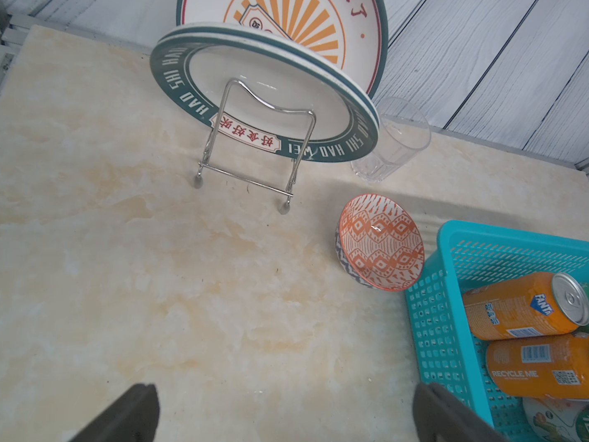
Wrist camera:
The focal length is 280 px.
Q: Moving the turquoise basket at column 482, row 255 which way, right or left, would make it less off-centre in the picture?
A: left
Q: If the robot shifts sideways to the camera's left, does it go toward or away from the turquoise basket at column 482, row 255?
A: away from
